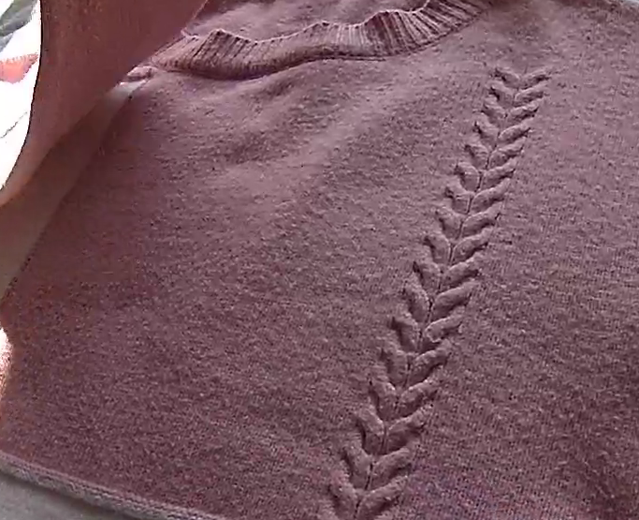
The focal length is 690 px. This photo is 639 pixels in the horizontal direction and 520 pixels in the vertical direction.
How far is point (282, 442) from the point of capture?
19.7cm

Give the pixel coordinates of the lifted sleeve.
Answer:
(114,7)

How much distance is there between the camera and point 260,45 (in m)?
0.318

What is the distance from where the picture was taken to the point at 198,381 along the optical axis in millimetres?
215

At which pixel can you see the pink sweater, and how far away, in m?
(446,251), 0.220 m

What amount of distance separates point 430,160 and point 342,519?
13.0cm

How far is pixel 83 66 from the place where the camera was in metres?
0.243

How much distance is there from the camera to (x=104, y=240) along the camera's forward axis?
0.894 feet

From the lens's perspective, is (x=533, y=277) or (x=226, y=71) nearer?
(x=533, y=277)

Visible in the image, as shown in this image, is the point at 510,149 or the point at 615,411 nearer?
the point at 615,411

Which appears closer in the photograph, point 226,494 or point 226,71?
point 226,494

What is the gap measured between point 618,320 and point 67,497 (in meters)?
0.180

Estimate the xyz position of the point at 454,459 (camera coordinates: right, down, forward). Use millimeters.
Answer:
(36, 53, 180)

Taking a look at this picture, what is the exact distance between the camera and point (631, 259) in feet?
0.654

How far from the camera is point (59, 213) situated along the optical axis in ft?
0.960

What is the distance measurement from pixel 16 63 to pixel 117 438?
306mm

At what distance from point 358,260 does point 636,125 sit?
11.5 centimetres

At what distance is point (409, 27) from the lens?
0.292m

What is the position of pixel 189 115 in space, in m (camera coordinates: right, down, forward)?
(-0.058, -0.065, 0.305)
